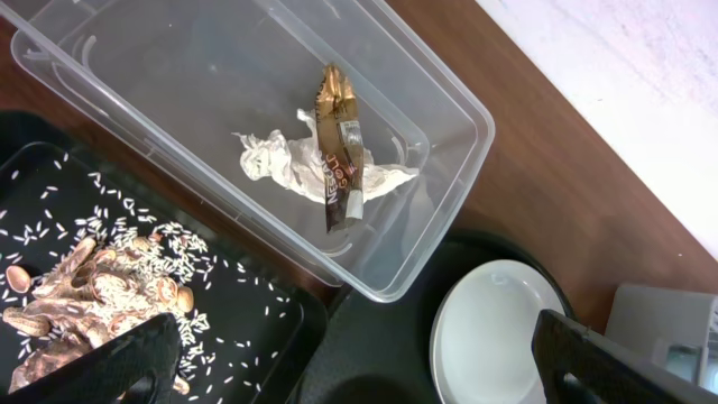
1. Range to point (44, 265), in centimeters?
Estimated at 25.3 cm.
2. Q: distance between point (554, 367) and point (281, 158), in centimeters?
Just about 25.4 cm.
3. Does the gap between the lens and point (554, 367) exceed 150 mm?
No.
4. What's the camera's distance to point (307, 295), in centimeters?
Roughly 32.6 cm.
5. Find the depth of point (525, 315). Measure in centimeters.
Looks like 42.1 cm.
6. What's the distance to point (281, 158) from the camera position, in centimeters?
Estimated at 30.1 cm.
